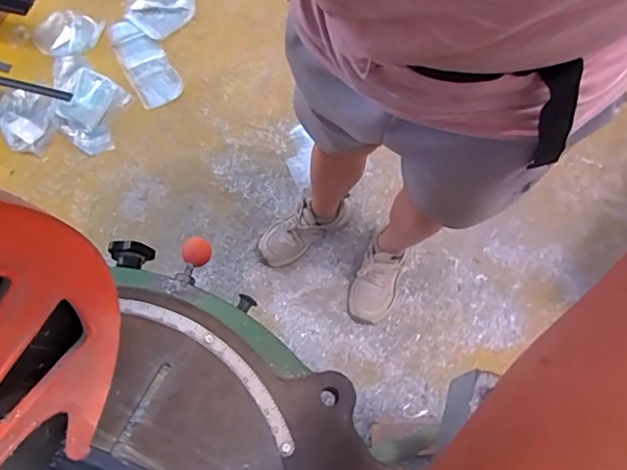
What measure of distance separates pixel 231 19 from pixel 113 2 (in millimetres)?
390

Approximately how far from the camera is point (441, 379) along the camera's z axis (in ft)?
4.068

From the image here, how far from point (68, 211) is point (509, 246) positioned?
1.169 m

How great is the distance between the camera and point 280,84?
1.544 m

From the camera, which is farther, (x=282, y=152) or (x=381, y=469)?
(x=282, y=152)

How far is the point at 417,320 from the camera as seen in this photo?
1.297 metres

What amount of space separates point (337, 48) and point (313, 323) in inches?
34.46

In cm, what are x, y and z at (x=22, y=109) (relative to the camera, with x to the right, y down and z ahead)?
(-85.1, -36.6, 142.2)

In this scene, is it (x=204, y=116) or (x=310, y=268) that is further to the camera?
(x=204, y=116)

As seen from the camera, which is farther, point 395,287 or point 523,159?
point 395,287

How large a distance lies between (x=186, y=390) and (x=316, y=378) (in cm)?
11.4

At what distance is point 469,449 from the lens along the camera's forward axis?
23.9cm

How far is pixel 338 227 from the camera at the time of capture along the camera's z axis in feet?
4.464

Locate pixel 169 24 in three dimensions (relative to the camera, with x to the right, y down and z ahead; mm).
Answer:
(-460, -668, 1591)

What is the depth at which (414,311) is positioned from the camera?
1303 millimetres

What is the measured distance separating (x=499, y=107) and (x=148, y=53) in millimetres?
1327

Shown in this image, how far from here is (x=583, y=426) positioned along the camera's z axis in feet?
0.644

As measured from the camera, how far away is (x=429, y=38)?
345mm

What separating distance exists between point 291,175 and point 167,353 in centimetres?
101.6

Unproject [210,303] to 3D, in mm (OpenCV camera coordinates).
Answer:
(-99, 65, 478)

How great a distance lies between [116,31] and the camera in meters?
1.560

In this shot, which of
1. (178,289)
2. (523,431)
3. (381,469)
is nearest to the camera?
(523,431)

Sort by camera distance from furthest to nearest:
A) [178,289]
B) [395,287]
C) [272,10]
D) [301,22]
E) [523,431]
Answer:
[272,10] → [395,287] → [301,22] → [178,289] → [523,431]
